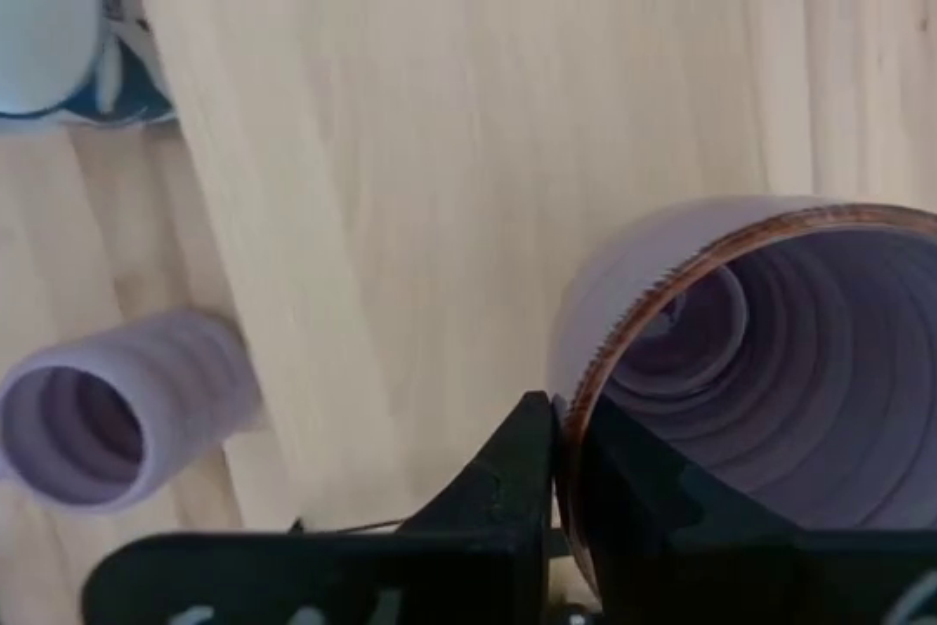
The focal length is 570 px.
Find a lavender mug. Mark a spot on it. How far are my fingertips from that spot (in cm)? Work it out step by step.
Where the fingertips would meet: at (571, 413), depth ≈ 10.9 cm
Lavender mug: at (146, 393), depth ≈ 26.1 cm
Forward = object depth - fingertip depth = 26.1 - 10.9 = 15.2 cm
Right of the fingertips ≈ -18.3 cm
Down from the fingertips ≈ 1.7 cm
Total distance = √(forward² + right² + down²) = √(15.2² + (-18.3)² + 1.7²) = 23.8 cm
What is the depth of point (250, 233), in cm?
20.2
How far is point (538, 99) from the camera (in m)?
0.194
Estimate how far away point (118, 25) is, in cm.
23.4
